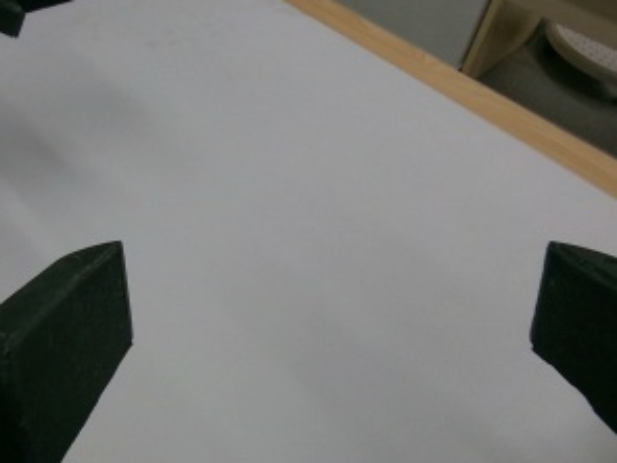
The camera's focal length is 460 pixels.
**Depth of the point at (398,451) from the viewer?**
About 9.6in

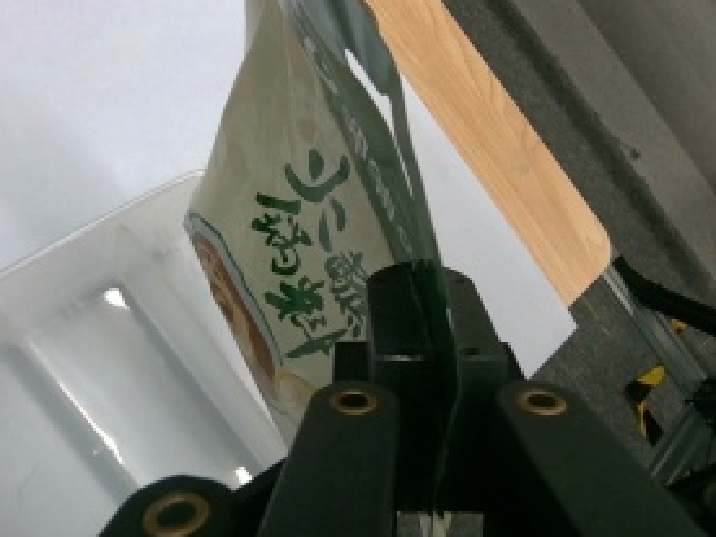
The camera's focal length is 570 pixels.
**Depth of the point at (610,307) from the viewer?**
About 48.1in

